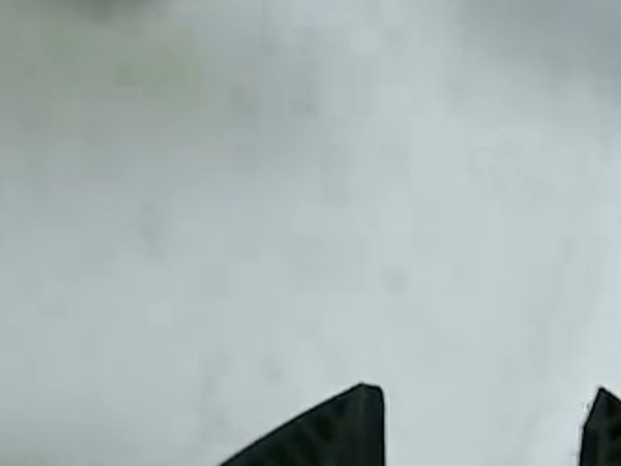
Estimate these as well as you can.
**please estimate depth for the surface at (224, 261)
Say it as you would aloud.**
Two hundred four millimetres.

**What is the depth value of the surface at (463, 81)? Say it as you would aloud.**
Two hundred millimetres.

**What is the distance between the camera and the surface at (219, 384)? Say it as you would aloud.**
Two hundred seven millimetres.

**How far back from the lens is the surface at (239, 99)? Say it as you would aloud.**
Two hundred two millimetres.

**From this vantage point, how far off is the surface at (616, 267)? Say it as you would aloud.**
Two hundred three millimetres.

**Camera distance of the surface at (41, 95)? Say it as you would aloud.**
Two hundred two millimetres.

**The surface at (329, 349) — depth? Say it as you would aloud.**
Two hundred six millimetres.

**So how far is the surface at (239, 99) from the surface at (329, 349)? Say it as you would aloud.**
Sixty-three millimetres.

